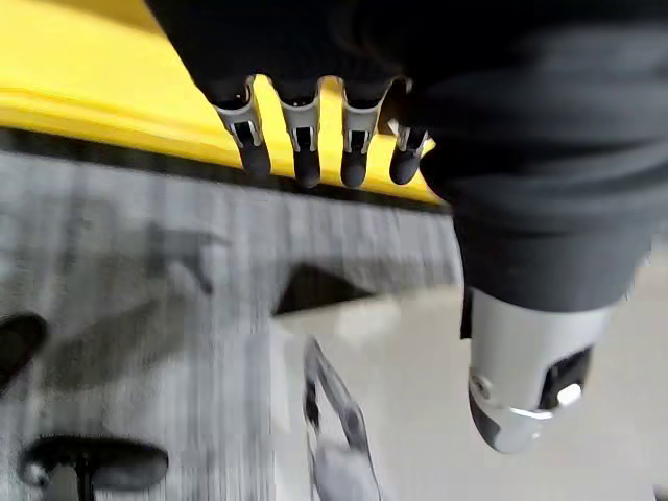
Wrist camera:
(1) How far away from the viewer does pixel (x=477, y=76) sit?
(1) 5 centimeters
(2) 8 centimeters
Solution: 1
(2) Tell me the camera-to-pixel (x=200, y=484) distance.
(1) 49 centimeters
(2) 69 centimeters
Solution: 1
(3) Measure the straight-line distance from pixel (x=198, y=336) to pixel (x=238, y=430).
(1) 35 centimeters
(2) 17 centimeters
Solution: 2
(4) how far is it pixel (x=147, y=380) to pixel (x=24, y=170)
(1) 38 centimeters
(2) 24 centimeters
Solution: 1
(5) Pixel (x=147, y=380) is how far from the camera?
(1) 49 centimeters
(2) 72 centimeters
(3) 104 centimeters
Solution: 1
